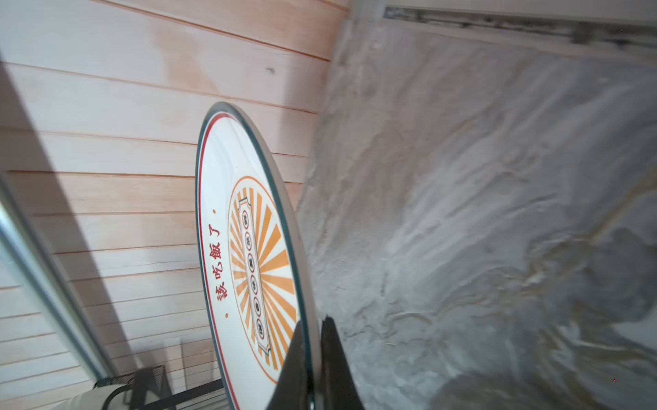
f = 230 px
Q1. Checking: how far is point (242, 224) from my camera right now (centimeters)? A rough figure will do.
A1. roughly 16 centimeters

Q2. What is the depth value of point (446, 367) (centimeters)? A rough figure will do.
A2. roughly 16 centimeters

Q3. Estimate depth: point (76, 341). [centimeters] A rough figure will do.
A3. roughly 41 centimeters

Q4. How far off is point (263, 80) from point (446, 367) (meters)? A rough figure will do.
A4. roughly 0.34 meters

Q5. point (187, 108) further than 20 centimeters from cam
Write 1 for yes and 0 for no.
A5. 1

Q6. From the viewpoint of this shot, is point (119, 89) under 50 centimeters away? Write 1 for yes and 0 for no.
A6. 1

